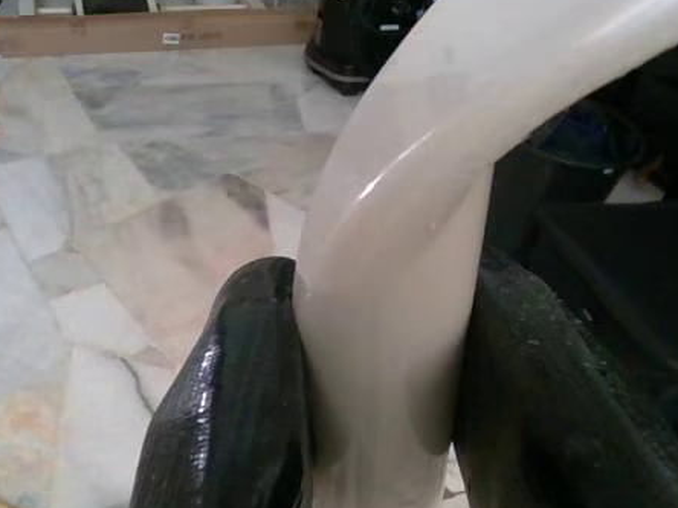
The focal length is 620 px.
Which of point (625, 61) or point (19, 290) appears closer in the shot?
point (625, 61)

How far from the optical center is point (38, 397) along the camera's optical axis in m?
0.888

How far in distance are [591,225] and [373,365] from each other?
99.5 centimetres

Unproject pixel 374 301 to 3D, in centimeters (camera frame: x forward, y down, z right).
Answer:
(6.5, 0.5, 0.4)

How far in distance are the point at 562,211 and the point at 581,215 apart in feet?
0.096

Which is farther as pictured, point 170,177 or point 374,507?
point 170,177

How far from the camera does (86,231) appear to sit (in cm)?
119.2

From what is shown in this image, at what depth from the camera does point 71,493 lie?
0.786 metres

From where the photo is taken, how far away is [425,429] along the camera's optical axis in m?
0.077

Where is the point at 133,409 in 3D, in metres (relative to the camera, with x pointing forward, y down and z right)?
(0.894, 0.233, -0.307)

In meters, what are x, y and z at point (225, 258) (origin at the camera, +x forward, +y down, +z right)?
(1.181, 0.009, -0.220)

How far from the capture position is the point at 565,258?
94.5 cm

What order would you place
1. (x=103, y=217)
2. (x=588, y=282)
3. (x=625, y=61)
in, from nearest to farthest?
(x=625, y=61) < (x=588, y=282) < (x=103, y=217)

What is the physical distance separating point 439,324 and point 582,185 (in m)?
1.135

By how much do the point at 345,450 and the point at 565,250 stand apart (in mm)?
930

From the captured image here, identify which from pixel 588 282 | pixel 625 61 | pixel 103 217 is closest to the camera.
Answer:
pixel 625 61

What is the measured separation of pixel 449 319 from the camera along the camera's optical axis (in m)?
0.069

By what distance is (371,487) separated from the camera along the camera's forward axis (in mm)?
83

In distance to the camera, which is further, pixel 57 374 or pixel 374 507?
pixel 57 374

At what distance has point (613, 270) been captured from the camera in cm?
90.6

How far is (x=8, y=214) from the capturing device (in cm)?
120.2
